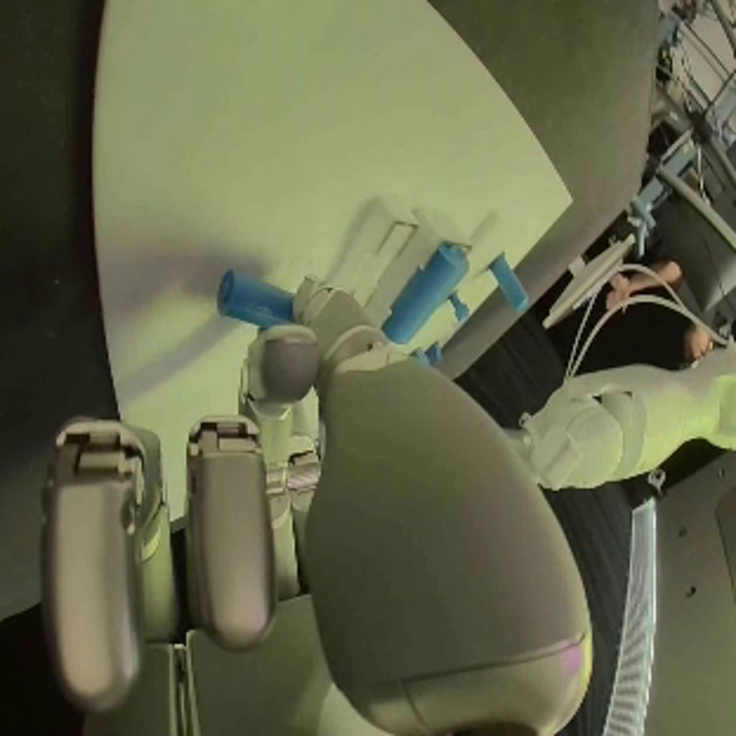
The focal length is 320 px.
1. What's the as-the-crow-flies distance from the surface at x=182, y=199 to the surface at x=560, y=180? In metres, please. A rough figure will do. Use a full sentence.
Going straight from the surface at x=182, y=199 to the surface at x=560, y=180 covers 0.29 m.
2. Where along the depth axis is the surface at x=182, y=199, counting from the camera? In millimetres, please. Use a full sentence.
The surface at x=182, y=199 appears at a camera distance of 82 mm.
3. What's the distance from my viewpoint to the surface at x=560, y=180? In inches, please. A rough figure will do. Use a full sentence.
Along the camera's viewing axis, the surface at x=560, y=180 is 10 in out.
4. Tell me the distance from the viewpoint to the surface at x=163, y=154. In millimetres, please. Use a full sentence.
The depth of the surface at x=163, y=154 is 68 mm.
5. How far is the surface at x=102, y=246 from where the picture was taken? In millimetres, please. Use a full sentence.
From the lens, the surface at x=102, y=246 is about 71 mm away.
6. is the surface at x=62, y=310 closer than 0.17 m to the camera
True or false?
true
